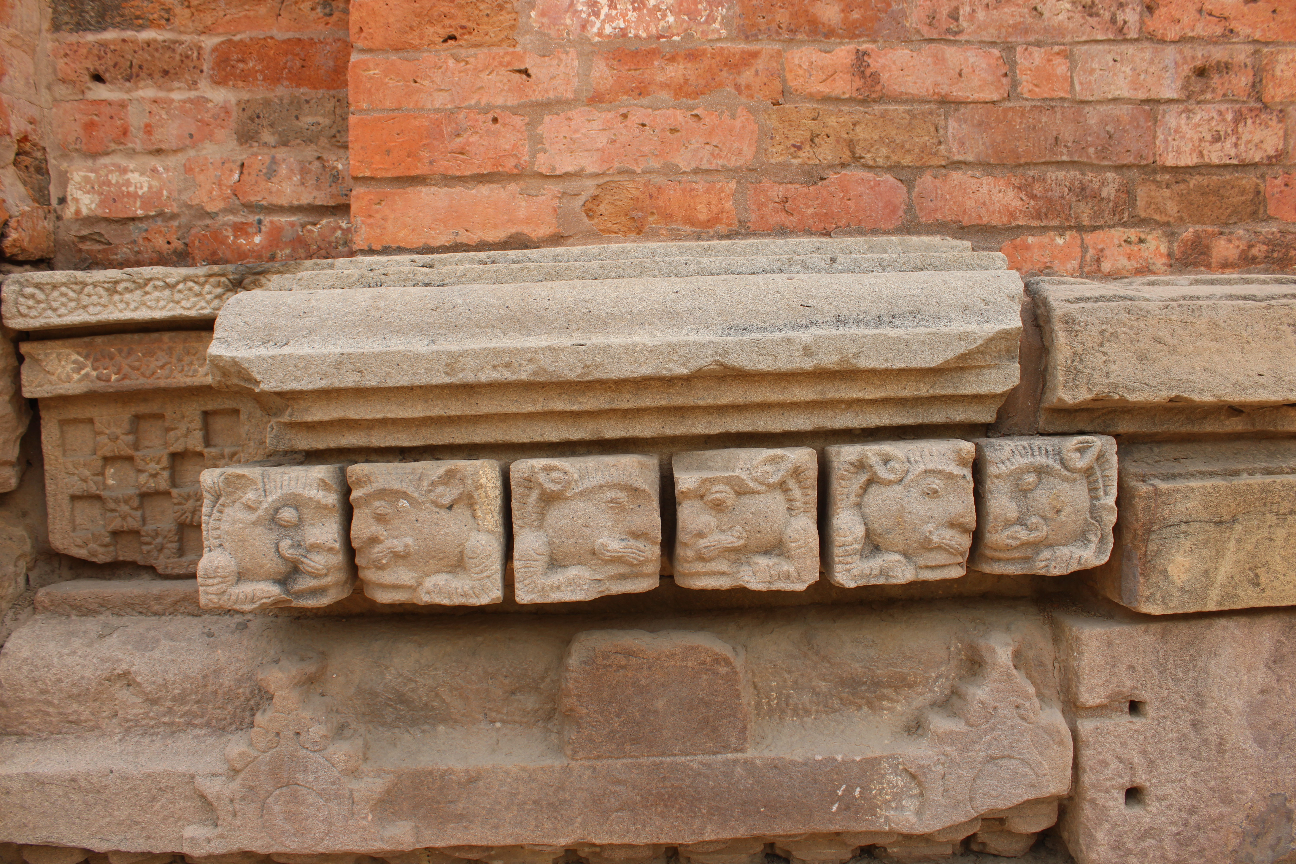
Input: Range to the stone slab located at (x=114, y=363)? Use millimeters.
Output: 950 mm
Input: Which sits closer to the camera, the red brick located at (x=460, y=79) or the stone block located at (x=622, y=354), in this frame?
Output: The stone block
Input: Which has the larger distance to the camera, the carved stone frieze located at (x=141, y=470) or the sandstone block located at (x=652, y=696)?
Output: The carved stone frieze
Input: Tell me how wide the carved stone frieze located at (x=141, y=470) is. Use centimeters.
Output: 27.6 cm
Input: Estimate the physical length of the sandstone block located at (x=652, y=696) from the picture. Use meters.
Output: 0.194 m
